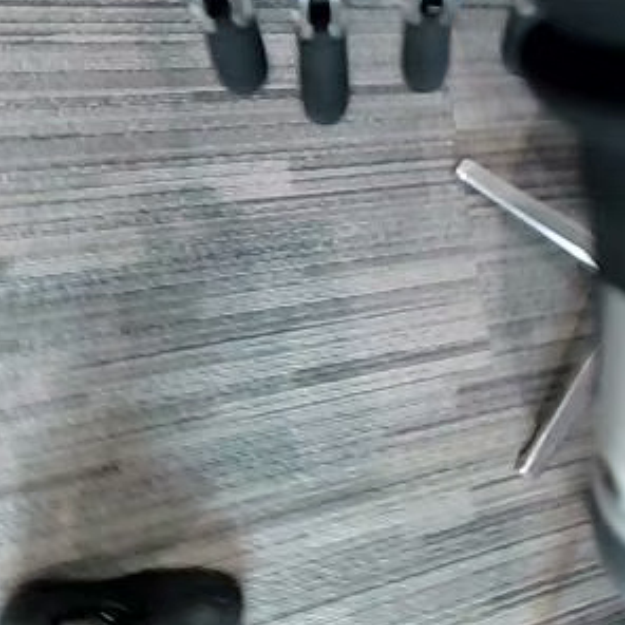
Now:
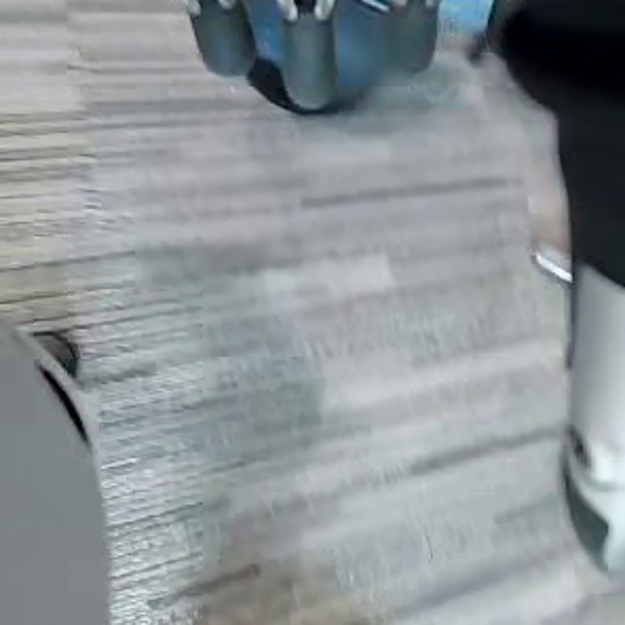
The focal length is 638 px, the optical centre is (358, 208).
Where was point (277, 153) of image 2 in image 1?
[169, 43]
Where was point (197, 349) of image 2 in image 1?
[62, 244]
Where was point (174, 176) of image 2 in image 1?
[45, 60]
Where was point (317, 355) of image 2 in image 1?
[199, 258]
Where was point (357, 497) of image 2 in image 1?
[234, 403]
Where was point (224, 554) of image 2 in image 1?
[81, 450]
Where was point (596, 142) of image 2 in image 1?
on the gripper
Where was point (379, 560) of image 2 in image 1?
[253, 467]
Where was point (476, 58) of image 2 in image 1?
out of view
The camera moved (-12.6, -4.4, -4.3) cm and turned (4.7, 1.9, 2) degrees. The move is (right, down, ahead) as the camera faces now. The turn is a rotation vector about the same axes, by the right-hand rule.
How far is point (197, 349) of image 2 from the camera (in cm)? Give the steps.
Same point in image 1: (62, 244)
Lens distortion: small
Corrected for the turn = (62, 244) rotated by (-4.7, -1.9, -2) degrees = (36, 309)
Parallax in x = 36 − 197 = -161 px
Pixels from centre = 36 − 358 = -322 px
Depth = (focal length × move right − pixels from centre × move ahead) / parallax = (638 × (-12.6) − (-322) × (-4.3)) / (-161) = (-8038.8 − 1384.6) / (-161) = -9423.4 / (-161) = 58.5 cm
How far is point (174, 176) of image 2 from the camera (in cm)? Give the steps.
Same point in image 1: (45, 60)
Lens distortion: small
Corrected for the turn = (45, 60) rotated by (-4.7, -1.9, -2) degrees = (19, 124)
Parallax in x = 19 − 174 = -155 px
Pixels from centre = 19 − 358 = -339 px
Depth = (focal length × move right − pixels from centre × move ahead) / parallax = (638 × (-12.6) − (-339) × (-4.3)) / (-155) = (-8038.8 − 1457.7) / (-155) = -9496.5 / (-155) = 61.3 cm
